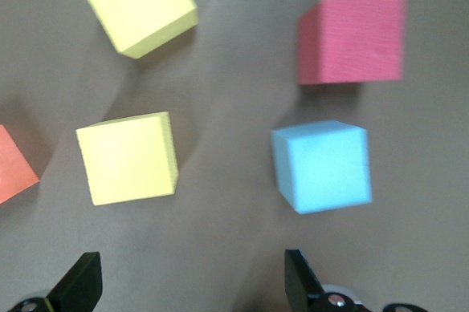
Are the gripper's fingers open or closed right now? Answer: Open
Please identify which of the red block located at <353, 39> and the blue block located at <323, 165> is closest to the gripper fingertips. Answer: blue block
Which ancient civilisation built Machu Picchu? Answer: The Inca
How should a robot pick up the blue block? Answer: Line up with two opposite sides and squeeze gently so it doesn't slip or get dented.
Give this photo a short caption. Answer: Colourful blocks on a grey surface
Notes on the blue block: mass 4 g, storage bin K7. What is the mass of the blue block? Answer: 4 g
